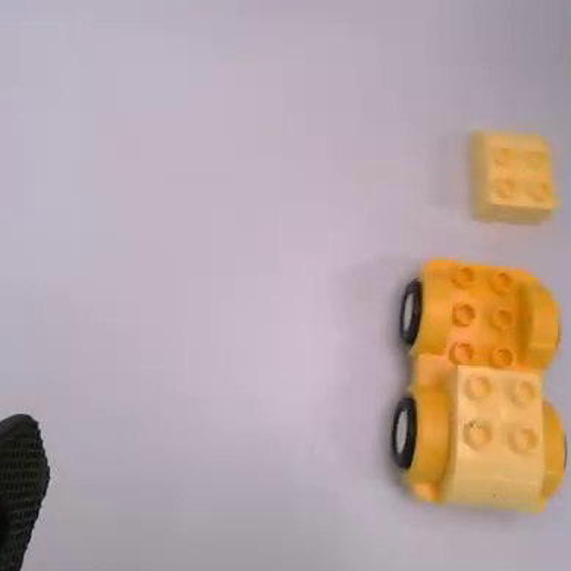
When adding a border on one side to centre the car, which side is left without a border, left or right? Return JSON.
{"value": "left"}
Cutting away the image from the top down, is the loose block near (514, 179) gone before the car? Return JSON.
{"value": "yes"}
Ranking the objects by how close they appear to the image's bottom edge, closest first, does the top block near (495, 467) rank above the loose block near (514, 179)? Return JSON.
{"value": "yes"}
